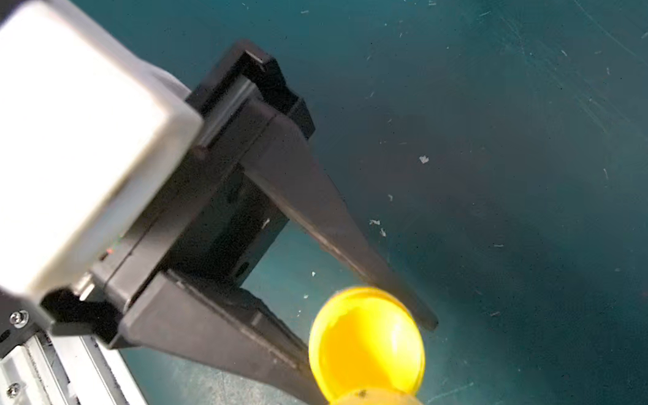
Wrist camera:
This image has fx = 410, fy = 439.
Range to pixel column 512, row 89?
Answer:
31.8 cm
Range to pixel column 553, row 334?
Answer:
24.5 cm
Range to pixel column 453, row 404?
Answer:
24.7 cm
Range to pixel column 244, row 191?
Answer:
14.7 cm
Range to pixel column 582, row 105?
Answer:
29.8 cm
